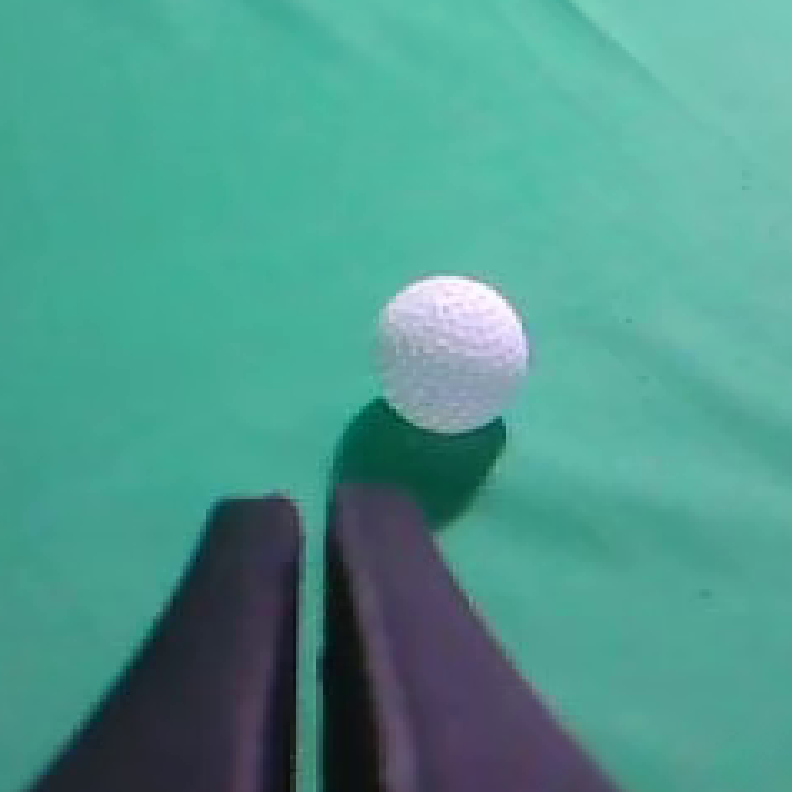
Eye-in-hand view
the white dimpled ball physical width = 37 millimeters
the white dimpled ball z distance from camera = 409 millimeters
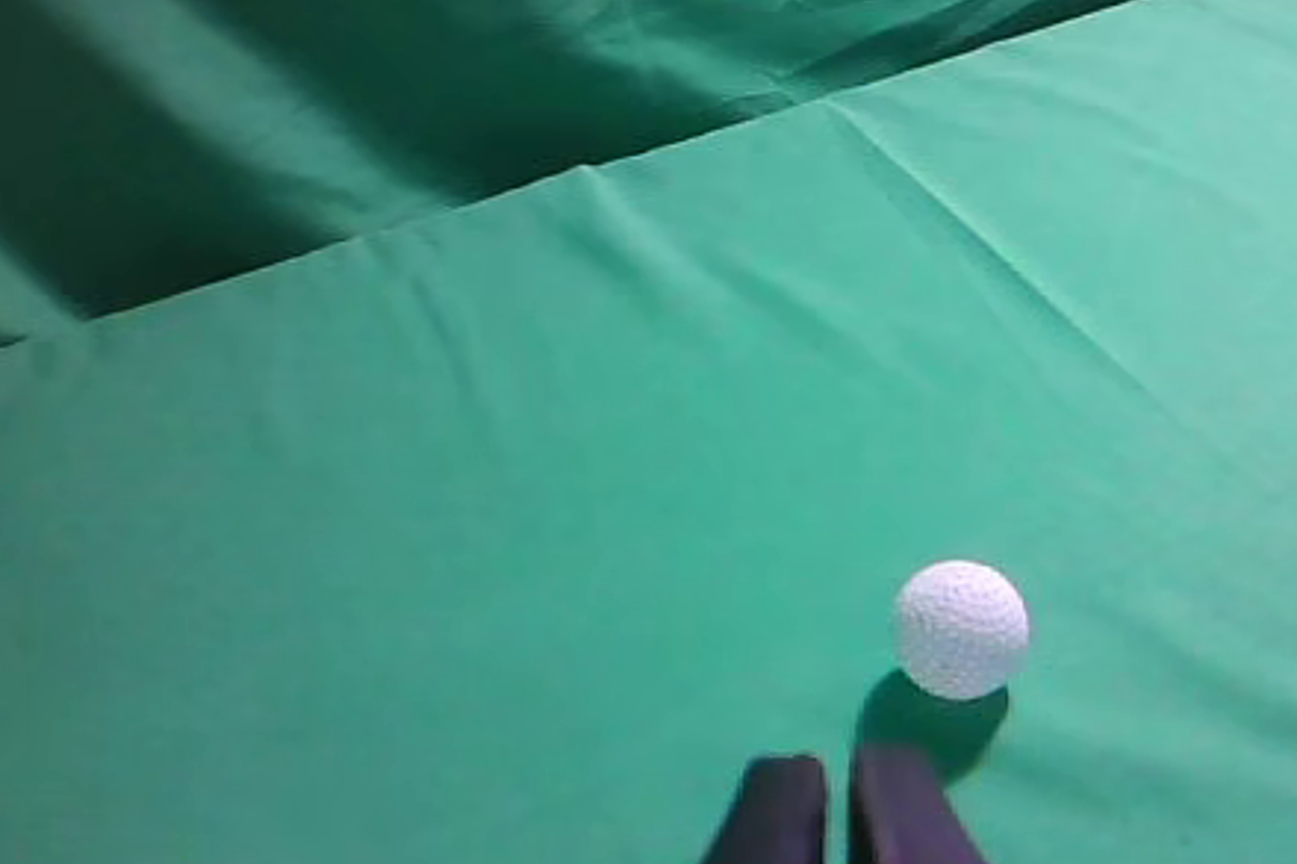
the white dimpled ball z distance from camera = 408 millimeters
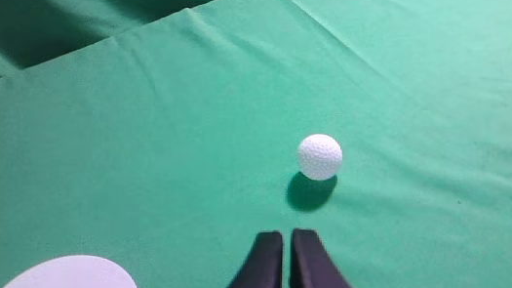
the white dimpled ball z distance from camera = 403 millimeters
